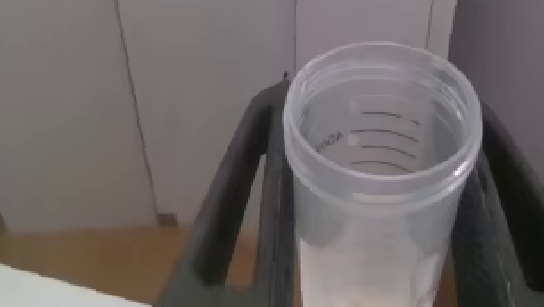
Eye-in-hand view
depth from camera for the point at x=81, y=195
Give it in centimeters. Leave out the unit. 159.0
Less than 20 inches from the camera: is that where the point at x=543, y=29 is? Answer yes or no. no
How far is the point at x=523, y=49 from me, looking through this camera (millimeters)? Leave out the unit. 916
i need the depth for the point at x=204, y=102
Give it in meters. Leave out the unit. 1.347
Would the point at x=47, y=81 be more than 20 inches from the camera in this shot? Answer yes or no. yes
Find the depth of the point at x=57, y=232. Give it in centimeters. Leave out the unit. 166.5
